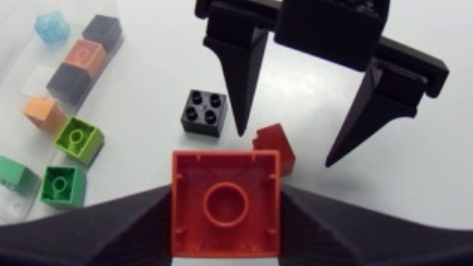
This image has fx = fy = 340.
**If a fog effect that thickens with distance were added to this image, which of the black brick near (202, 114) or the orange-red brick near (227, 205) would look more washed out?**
the black brick

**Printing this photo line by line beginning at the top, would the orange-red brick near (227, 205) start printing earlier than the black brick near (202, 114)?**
no

